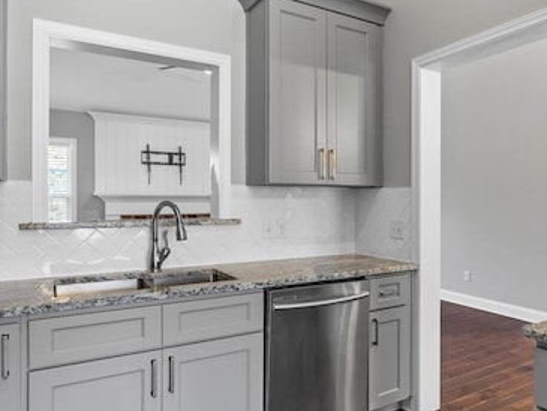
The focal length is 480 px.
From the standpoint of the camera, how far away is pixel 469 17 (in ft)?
8.21

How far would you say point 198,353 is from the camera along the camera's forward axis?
221 centimetres

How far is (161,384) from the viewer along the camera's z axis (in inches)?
84.3

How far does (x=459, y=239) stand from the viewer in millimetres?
5369

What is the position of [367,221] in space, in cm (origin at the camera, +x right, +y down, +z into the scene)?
(67, 11, 326)

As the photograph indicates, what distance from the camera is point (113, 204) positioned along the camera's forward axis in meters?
7.19

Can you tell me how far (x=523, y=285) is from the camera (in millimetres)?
4583

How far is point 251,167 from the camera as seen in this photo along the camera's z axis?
2.99 meters

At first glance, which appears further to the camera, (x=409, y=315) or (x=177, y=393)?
(x=409, y=315)

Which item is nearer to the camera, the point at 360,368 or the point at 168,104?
the point at 360,368

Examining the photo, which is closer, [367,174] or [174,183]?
[367,174]

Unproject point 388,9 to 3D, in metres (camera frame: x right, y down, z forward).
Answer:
(0.75, -1.27, 3.02)

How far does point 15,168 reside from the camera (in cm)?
253

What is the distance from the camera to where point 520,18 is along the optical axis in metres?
2.17

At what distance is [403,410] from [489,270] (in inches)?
107

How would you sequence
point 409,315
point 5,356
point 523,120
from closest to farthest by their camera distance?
point 5,356 < point 409,315 < point 523,120

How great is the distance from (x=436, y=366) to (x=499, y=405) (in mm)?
469

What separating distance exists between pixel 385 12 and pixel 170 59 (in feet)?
4.56

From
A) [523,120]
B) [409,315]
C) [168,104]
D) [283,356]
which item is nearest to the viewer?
[283,356]

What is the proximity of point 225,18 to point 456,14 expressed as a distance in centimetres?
138

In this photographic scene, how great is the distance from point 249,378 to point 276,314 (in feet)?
1.06

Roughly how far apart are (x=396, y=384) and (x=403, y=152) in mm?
1419

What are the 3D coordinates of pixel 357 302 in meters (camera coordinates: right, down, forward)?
(0.46, 0.53, 2.56)
